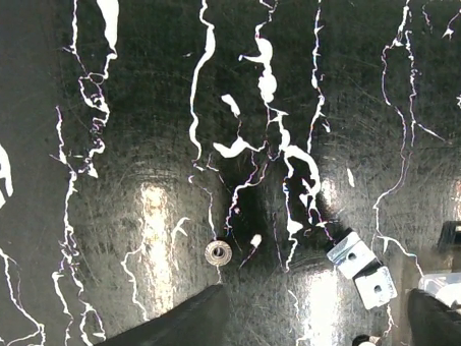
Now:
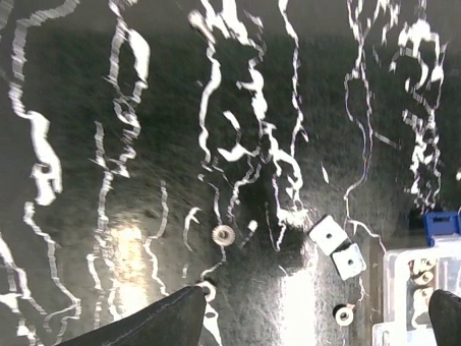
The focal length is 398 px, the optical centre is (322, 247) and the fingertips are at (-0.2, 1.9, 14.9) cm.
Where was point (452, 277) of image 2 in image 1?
out of view
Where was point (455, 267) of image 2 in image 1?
out of view
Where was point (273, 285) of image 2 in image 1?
[279, 312]
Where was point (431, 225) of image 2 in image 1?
out of view
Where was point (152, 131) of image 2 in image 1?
[126, 118]
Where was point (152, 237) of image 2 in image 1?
[130, 252]
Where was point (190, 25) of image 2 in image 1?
out of view
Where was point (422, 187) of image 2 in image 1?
out of view
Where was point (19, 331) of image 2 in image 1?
out of view
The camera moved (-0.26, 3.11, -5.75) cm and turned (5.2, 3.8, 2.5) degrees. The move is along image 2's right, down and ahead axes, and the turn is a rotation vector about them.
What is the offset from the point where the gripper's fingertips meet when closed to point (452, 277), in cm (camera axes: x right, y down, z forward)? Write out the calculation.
Match in image 1: out of view, so can't triangulate
Depth ≈ 28.4 cm
Right of the camera = (x − centre x) × depth / focal length = (452 − 322) × 28.4 / 398 = 9.3 cm
Down from the camera = (y − centre y) × depth / focal length = (277 − 247) × 28.4 / 398 = 2.1 cm
From the fingertips = (right, down, depth) − fingertips = (9.3, 2.1, 28.4) − (-0.2, 1.9, 14.9) = (9.5, 0.2, 13.5) cm
Between the fingers? no
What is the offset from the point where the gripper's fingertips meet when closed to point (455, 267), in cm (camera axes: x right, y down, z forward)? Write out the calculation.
Match in image 1: out of view, so can't triangulate
Depth ≈ 27.8 cm
Right of the camera = (x − centre x) × depth / focal length = (455 − 322) × 27.8 / 398 = 9.3 cm
Down from the camera = (y − centre y) × depth / focal length = (267 − 247) × 27.8 / 398 = 1.4 cm
From the fingertips = (right, down, depth) − fingertips = (9.3, 1.4, 27.8) − (-0.2, 1.9, 14.9) = (9.5, -0.5, 12.9) cm
Between the fingers? no
